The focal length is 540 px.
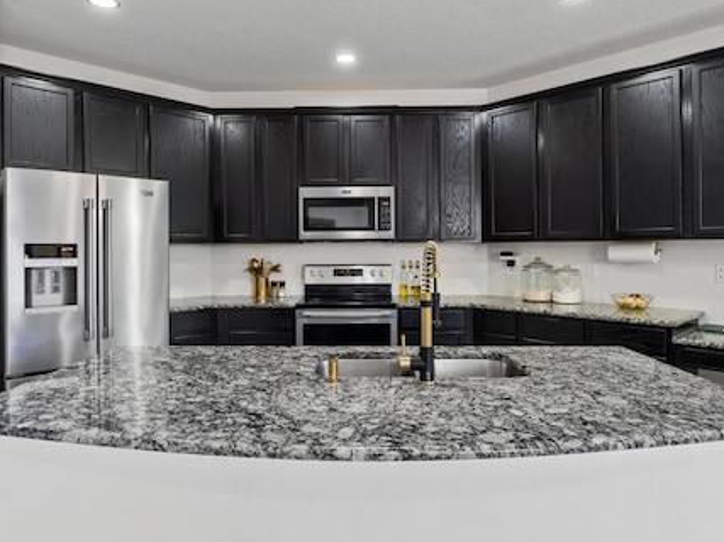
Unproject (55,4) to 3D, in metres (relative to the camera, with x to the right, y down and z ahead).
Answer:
(-1.62, -1.41, 2.77)

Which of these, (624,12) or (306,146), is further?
(306,146)

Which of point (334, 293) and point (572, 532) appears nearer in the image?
point (572, 532)

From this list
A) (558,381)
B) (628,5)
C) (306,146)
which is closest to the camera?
(558,381)

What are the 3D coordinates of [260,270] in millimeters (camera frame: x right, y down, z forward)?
(-875, -13, 4647)

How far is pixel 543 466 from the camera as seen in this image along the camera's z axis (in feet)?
4.63

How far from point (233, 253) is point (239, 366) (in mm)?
2857

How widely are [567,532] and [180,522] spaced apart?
100cm

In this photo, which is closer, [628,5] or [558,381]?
[558,381]

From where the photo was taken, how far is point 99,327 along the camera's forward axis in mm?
3149

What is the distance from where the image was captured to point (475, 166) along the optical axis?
436 centimetres

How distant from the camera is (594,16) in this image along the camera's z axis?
3048 mm

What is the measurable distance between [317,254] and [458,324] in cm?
135

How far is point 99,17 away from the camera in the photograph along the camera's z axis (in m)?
2.94

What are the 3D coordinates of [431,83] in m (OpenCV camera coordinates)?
(0.55, -1.49, 4.26)

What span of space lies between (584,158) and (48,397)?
3.47 metres

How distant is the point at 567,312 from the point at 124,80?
11.7 ft

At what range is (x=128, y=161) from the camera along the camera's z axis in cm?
382

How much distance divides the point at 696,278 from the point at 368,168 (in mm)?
2398

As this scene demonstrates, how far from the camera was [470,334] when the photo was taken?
4.19 metres

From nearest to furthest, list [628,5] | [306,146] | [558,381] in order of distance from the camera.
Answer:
[558,381] → [628,5] → [306,146]

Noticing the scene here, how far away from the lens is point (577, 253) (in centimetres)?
420

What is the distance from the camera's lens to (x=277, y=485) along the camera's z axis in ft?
4.64
